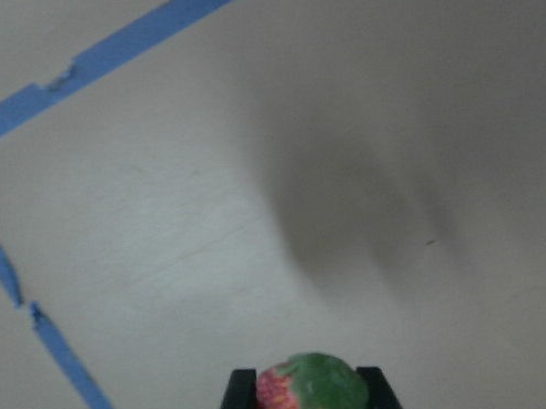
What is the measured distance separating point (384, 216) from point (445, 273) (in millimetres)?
31

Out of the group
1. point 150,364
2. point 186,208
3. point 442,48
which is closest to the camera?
point 442,48

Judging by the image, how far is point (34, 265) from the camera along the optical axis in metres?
0.20

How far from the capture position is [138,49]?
0.566 feet

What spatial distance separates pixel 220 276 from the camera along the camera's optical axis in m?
0.19

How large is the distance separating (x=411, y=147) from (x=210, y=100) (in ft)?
0.23

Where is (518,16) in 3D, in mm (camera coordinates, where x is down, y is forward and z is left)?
(-58, 162, -76)

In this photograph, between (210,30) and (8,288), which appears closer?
(210,30)

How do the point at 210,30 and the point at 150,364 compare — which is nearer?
the point at 210,30

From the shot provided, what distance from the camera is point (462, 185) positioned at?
7.00 inches

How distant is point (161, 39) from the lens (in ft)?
0.56

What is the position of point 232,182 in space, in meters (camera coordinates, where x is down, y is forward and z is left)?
(-0.008, 0.183, 0.014)

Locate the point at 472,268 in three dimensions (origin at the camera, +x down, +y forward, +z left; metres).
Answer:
(0.023, 0.186, -0.072)

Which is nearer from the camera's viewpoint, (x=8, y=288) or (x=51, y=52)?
(x=51, y=52)

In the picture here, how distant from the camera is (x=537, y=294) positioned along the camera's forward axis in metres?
0.19

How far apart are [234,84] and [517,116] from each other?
94 mm

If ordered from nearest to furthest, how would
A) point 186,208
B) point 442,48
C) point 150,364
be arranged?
1. point 442,48
2. point 186,208
3. point 150,364

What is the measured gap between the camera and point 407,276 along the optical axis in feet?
0.62

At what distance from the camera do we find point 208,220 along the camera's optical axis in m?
0.19

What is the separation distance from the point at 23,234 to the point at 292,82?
116 mm

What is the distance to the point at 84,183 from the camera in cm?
18.7

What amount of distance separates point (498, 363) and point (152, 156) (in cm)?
15.1

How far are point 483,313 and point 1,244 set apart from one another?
7.24 inches
